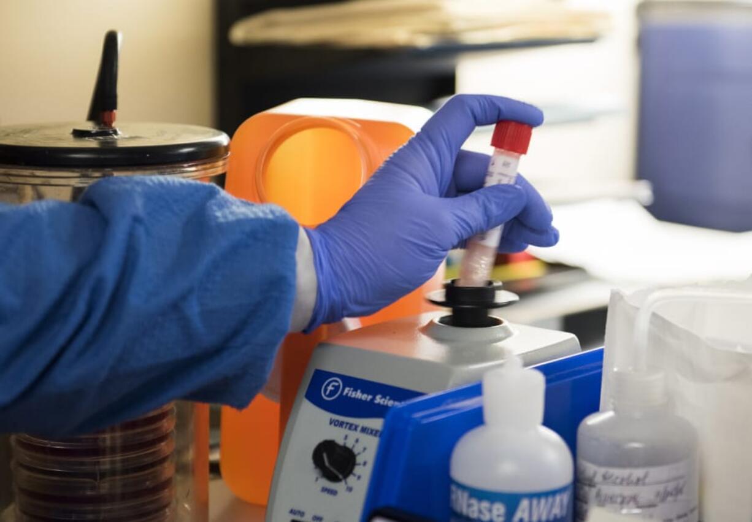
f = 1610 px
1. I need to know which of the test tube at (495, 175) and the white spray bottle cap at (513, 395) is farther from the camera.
the test tube
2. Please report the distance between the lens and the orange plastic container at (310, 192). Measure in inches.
41.3 in
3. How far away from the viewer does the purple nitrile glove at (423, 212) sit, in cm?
93.2 cm
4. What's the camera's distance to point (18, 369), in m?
0.825 m
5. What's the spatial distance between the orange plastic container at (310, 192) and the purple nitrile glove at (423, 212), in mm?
138 mm
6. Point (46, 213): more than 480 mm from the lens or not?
yes
